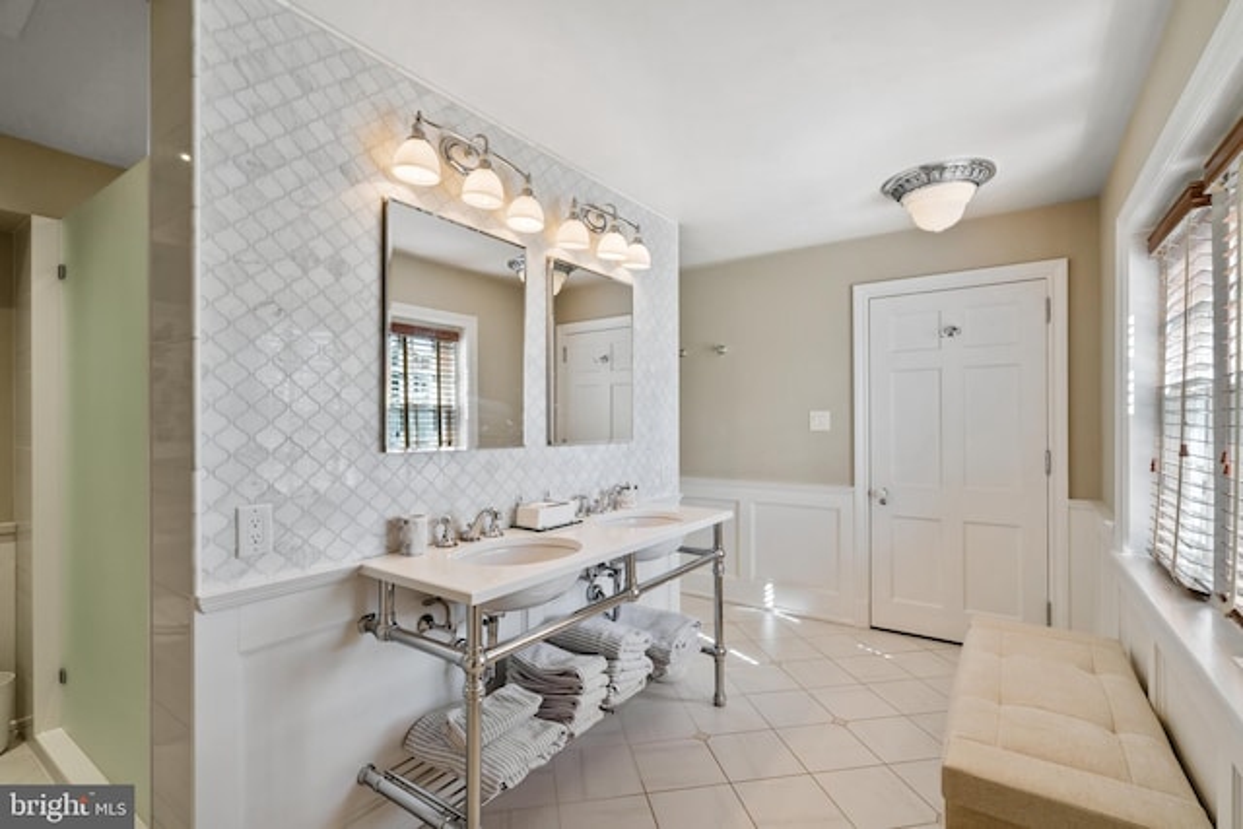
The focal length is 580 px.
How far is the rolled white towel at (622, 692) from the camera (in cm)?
223.6
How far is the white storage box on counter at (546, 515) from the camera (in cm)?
221.5
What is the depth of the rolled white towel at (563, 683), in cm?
211.2
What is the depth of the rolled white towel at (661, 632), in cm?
263.7
